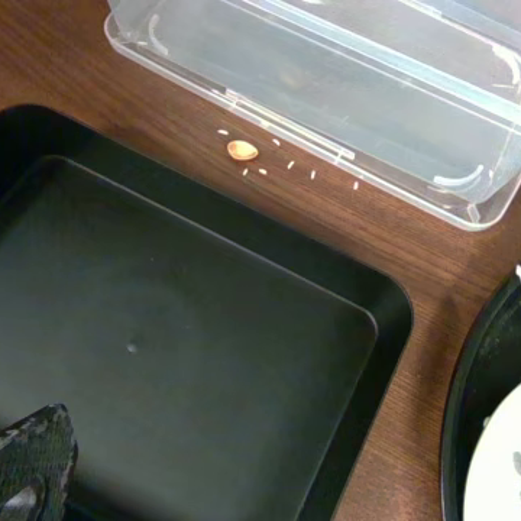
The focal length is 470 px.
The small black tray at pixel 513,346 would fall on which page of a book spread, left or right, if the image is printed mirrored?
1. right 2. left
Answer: 2. left
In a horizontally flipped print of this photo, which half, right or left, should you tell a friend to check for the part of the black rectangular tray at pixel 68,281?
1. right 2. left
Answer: 1. right
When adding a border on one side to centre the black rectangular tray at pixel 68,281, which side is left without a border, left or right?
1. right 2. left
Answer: 1. right
